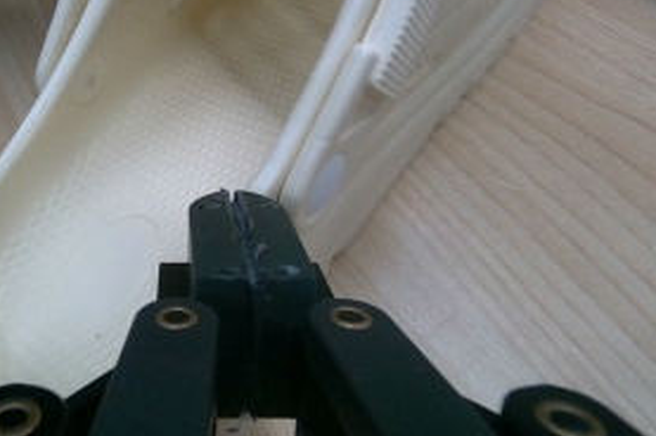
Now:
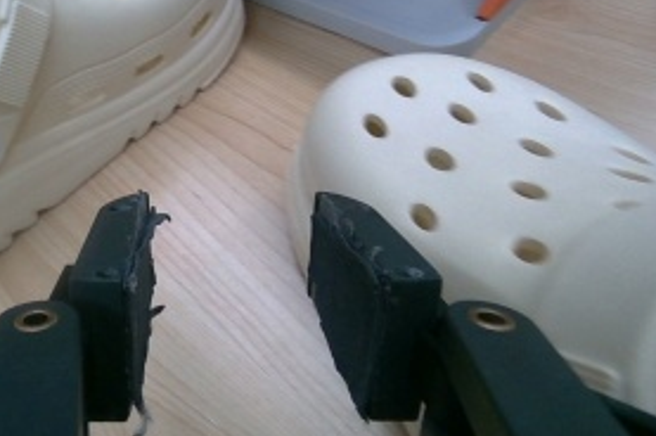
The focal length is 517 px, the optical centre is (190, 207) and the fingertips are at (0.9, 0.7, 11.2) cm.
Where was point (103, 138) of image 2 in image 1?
[419, 127]
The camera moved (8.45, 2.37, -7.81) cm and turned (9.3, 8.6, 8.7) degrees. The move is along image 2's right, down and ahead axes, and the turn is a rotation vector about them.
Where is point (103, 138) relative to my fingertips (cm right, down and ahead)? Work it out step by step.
In image 1: (419, 127)
Lens distortion: small
Corrected for the turn = (419, 127) rotated by (-9.3, -8.6, -8.7) degrees = (321, 188)
Disparity in x = 321 - 103 = 218 px
Pixels from centre = 321 - 190 = 131 px
Depth = (focal length * move right - pixels from centre * move ahead) / disparity = (517 * 8.45 - 131 * (-7.81)) / 218 = (4368.65 - (-1023.11)) / 218 = 5391.76 / 218 = 24.7 cm
Right of the camera = (x - centre x) * depth / focal length = (103 - 190) * 24.7 / 517 = -4.2 cm
Down from the camera = (y - centre y) * depth / focal length = (138 - 207) * 24.7 / 517 = -3.3 cm
Offset = (right, down, depth) - fingertips = (-4.2, -3.3, 24.7) - (0.9, 0.7, 11.2) = (-5.1, -4.0, 13.5) cm
Between the fingers? no
